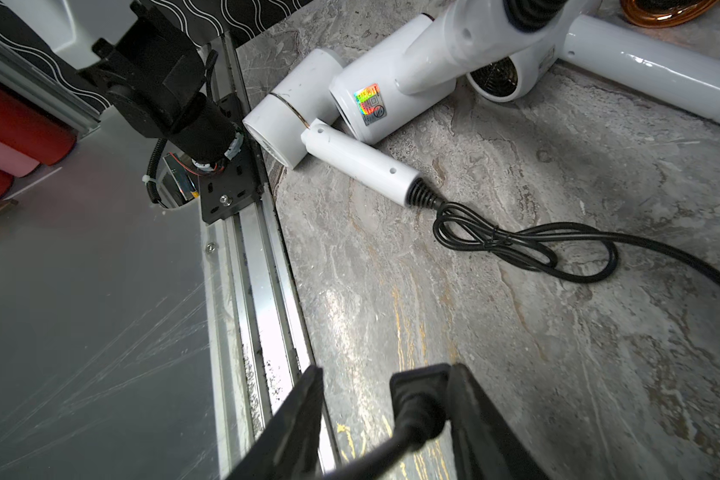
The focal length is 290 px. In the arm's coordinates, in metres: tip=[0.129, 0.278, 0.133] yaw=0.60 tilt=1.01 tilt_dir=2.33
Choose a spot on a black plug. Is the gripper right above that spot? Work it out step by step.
Black plug: pixel (418, 393)
Going straight down, the gripper lands at: (392, 382)
Error right in the image ≈ 0.009 m
Error up in the image ≈ -0.003 m
Image right, in the arm's axes = (cos(yaw), sin(yaw)) = (cos(0.60), sin(0.60)) = (0.825, 0.565)
Image up, in the arm's axes = (-sin(yaw), cos(yaw)) = (-0.565, 0.825)
Move = error right × image right + error up × image up = 0.009 × (0.825, 0.565) + (-0.003) × (-0.565, 0.825) = (0.009, 0.003) m
New position = tip + move = (0.129, 0.278) + (0.009, 0.003) = (0.138, 0.281) m
Length of the move = √(0.009² + 0.003²) = 0.009 m
Lined up (within 0.02 m)? 0.009 < 0.02, so yes
